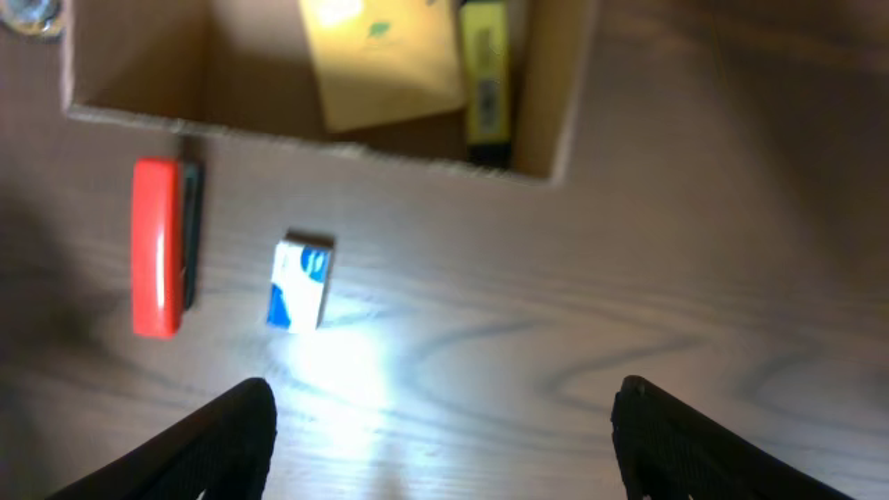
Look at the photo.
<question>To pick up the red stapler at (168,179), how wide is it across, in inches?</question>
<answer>1.5 in</answer>
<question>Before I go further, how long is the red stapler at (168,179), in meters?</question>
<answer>0.101 m</answer>
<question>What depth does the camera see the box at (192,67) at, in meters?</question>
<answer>0.243 m</answer>
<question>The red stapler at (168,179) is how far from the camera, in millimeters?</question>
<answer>230 mm</answer>
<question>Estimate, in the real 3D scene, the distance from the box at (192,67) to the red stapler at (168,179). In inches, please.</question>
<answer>2.6 in</answer>
